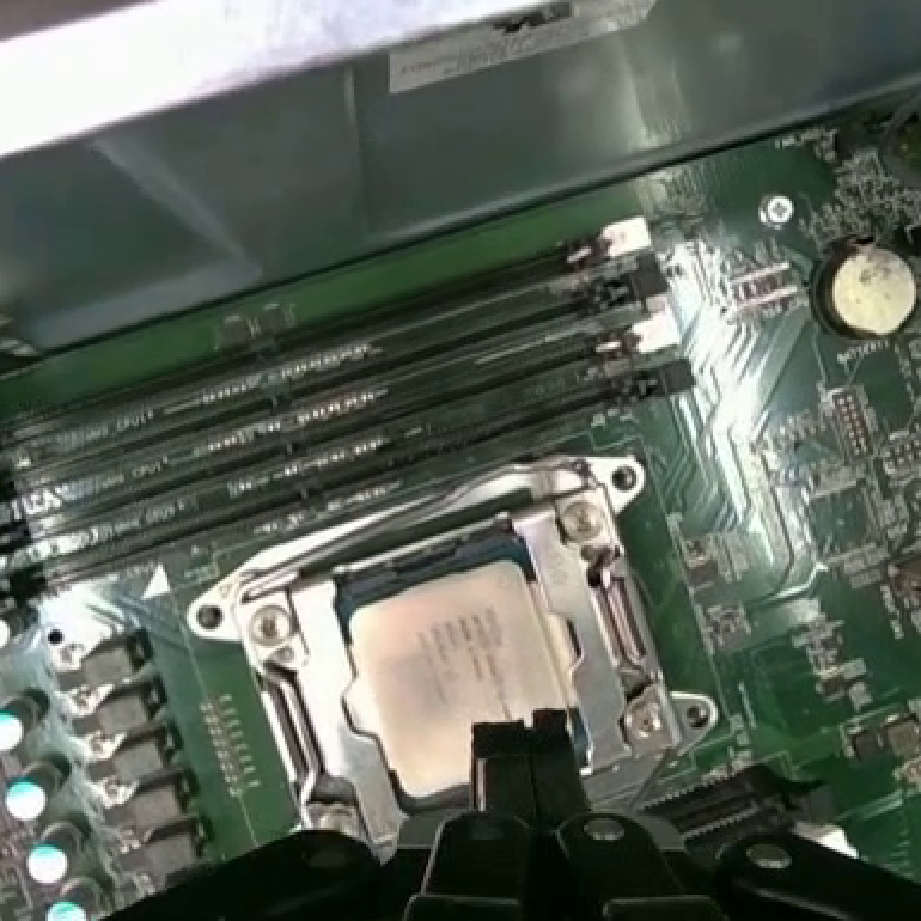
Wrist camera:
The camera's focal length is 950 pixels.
Question: Determine whether the coin battery is wider than 2 inches.
Options: Yes | No
Answer: No

Question: Please report the distance between the lens and the cpu cover.
Options: 4.8 inches | 8.0 inches
Answer: 8.0 inches

Question: Estimate the camera's range to the coin battery.
Options: 8.3 inches | 16.8 inches | 11.8 inches
Answer: 8.3 inches

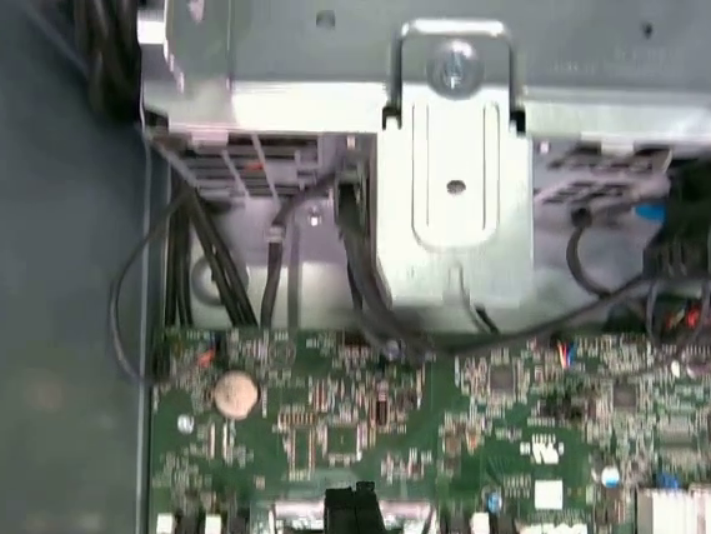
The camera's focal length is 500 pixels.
Question: Please report the distance between the lens and the coin battery.
Options: 24.3 inches | 8.8 inches | 14.6 inches | 40.5 inches
Answer: 8.8 inches

